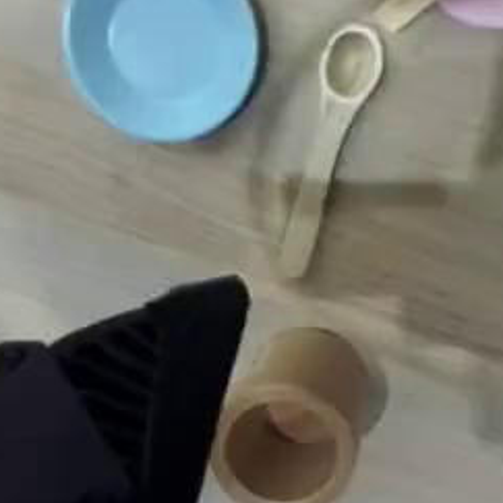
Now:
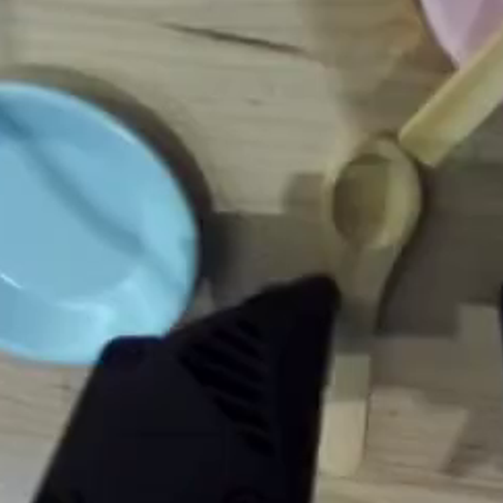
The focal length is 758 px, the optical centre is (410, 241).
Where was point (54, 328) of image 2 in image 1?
[129, 118]
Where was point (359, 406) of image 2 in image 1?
[315, 221]
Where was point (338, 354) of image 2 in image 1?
[309, 177]
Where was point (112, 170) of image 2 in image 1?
[198, 16]
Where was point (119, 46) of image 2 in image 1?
out of view
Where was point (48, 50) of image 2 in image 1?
out of view
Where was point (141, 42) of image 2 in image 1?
out of view
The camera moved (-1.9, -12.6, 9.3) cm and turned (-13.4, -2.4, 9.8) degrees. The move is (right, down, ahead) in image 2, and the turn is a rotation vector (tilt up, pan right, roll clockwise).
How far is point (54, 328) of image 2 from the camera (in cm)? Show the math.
Same point in image 1: (129, 118)
Lens distortion: small
With the camera's turn undone = (129, 118) rotated by (13.4, 2.4, -9.8) degrees = (116, -19)
Parallax in y = -19 - 328 = -347 px
Pixels from centre = -19 - 241 = -260 px
Depth = (focal length · move down - pixels from centre · move ahead) / parallax = (758 · (-12.6) - (-260) · 9.3) / (-347) = (-9550.8 - (-2418)) / (-347) = -7132.8 / (-347) = 20.6 cm
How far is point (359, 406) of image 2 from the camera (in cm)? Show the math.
Same point in image 1: (315, 221)
Lens distortion: small
With the camera's turn undone = (315, 221) rotated by (13.4, 2.4, -9.8) degrees = (327, 55)
Parallax in y = 55 - 406 = -351 px
Pixels from centre = 55 - 241 = -186 px
Depth = (focal length · move down - pixels from centre · move ahead) / parallax = (758 · (-12.6) - (-186) · 9.3) / (-351) = (-9550.8 - (-1729.8)) / (-351) = -7821 / (-351) = 22.3 cm
